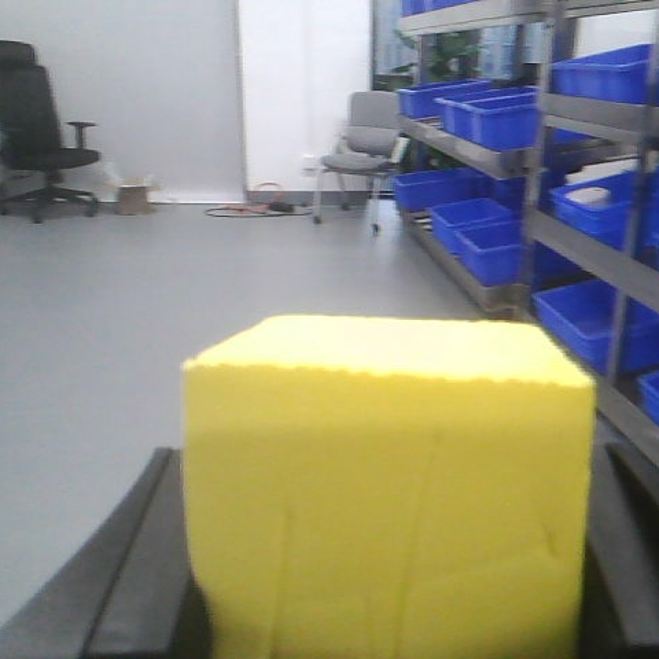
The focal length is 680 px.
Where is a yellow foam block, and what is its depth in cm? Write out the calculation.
Position in the image: (389, 468)
Edges: (184, 486), (589, 486)
Apparent size = 589 - 184 = 405 px
Real size ≈ 4.6 cm
Distance = focal length * real size / apparent size = 680 * 4.6 / 405 = 7.7 cm
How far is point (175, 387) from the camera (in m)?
2.289
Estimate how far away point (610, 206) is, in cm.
205.1
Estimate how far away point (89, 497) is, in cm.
171.7
